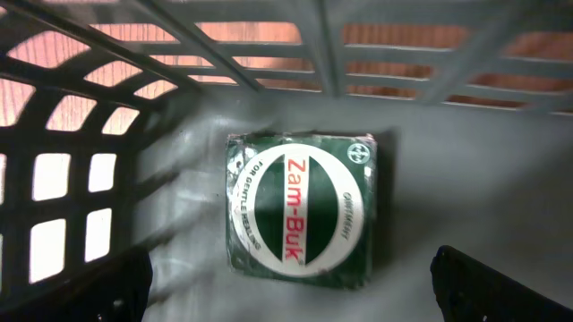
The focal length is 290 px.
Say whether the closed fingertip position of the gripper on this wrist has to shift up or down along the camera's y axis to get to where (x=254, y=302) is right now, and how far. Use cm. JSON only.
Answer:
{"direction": "down", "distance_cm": 4.3}

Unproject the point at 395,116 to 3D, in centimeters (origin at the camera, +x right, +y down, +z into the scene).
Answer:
(4.9, -2.1, 13.4)

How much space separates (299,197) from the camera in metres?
0.127

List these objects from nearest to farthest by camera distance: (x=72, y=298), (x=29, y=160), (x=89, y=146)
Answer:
1. (x=72, y=298)
2. (x=29, y=160)
3. (x=89, y=146)

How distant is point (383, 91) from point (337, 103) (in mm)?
22

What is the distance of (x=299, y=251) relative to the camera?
0.128 m

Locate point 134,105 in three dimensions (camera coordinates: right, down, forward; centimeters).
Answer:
(-7.8, -2.8, 14.7)

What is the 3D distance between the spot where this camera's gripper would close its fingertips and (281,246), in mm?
35

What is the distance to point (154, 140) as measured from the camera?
163mm

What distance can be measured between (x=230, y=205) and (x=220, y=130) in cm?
4.2

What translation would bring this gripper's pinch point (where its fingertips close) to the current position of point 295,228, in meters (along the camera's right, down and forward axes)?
(0.004, -0.004, 0.033)

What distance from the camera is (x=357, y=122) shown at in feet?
0.452

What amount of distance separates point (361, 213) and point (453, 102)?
2.50 inches

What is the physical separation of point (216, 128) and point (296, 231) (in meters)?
0.069

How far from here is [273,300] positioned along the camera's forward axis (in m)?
0.154

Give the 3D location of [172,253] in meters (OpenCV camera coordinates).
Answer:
(-0.067, 0.052, 0.165)

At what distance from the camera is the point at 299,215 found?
127 mm

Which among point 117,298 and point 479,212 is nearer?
point 117,298

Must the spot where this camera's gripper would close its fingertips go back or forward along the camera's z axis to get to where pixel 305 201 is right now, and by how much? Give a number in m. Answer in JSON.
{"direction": "forward", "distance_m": 0.031}

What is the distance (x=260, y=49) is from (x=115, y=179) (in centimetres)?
11.7

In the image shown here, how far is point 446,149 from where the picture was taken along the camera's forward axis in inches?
5.12

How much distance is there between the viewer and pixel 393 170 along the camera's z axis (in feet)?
0.446

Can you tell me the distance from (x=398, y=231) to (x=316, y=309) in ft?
0.192

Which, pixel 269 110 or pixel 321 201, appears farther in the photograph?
pixel 269 110

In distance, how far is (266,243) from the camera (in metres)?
0.131

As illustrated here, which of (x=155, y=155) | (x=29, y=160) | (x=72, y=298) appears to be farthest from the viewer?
(x=155, y=155)

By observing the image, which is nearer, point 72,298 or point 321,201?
point 72,298
